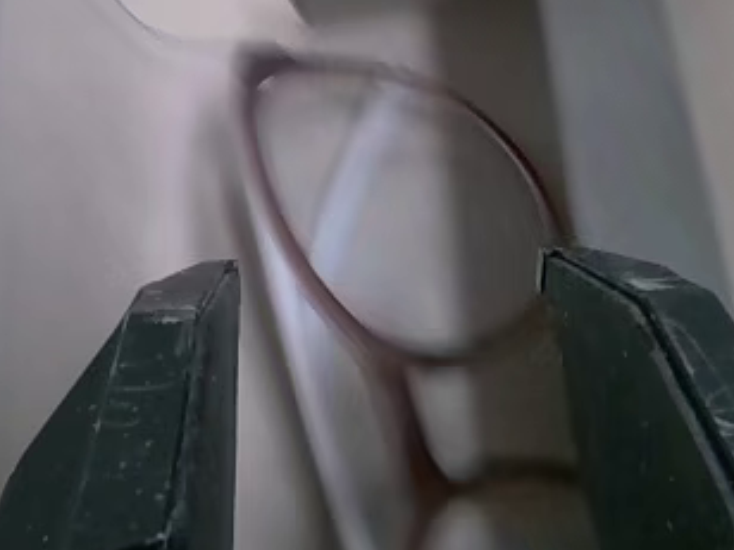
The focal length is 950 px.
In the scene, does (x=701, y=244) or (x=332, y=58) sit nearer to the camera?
(x=701, y=244)

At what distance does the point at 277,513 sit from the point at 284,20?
82mm

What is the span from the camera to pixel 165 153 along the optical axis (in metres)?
0.147

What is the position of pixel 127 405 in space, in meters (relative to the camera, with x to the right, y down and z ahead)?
(-0.018, 0.010, 0.072)

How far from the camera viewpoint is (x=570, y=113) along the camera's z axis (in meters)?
0.122

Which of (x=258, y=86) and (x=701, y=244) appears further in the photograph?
(x=258, y=86)

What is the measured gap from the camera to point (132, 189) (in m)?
0.142

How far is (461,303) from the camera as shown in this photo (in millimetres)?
141

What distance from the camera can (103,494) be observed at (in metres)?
0.066

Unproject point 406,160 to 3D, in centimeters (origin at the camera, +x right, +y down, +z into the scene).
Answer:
(0.6, -1.8, 14.8)

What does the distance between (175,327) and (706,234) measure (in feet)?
0.229

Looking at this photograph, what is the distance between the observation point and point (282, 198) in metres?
0.143

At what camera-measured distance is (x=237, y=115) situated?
0.480 feet

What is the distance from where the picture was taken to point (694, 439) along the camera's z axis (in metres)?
0.071

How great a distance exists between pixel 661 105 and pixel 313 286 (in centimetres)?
5.5

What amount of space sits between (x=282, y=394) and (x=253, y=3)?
0.071 metres

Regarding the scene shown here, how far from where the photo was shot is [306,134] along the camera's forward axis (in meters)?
0.145

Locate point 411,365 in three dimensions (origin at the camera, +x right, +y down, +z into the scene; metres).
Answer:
(0.006, 0.013, 0.138)

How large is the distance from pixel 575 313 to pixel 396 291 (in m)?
0.039
